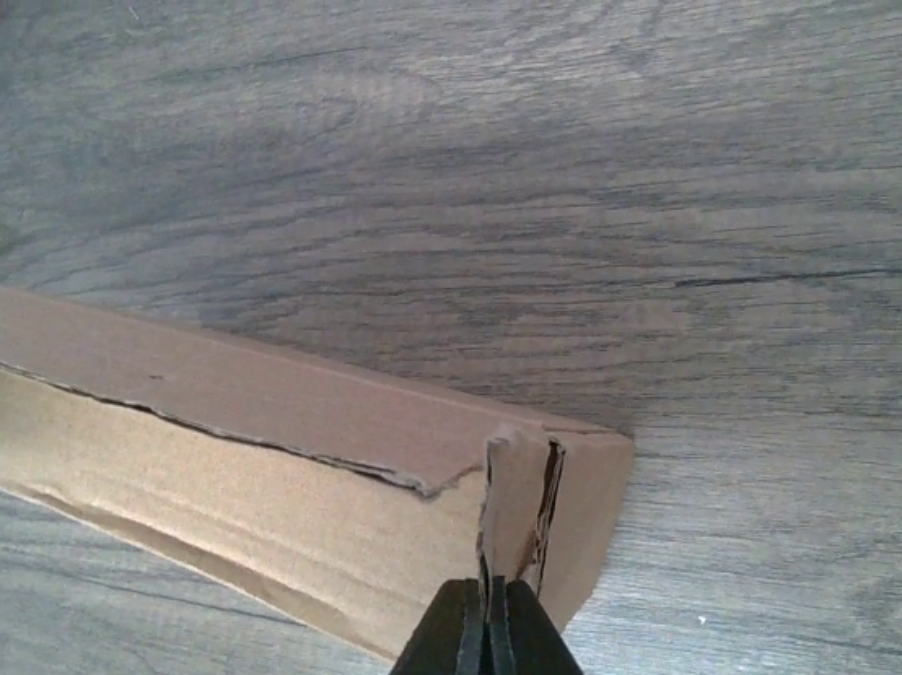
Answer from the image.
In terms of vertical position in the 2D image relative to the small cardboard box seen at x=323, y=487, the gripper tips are further down.
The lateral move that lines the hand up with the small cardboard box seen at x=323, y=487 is 1.3 inches left.
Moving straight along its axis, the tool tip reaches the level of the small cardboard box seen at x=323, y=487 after 1.6 inches.
